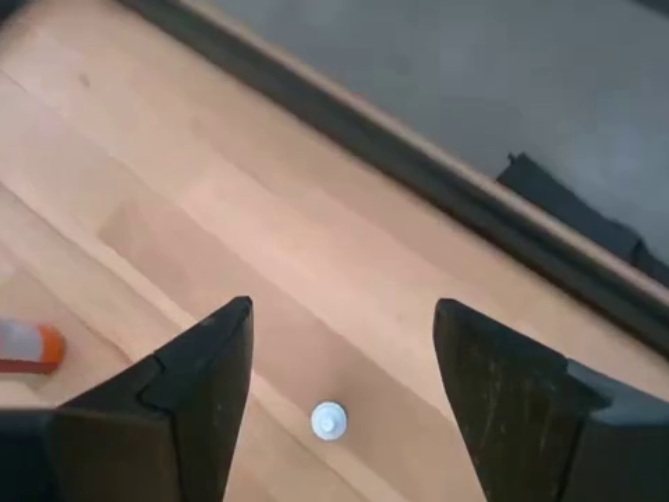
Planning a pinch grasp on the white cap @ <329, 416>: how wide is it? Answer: 19 mm
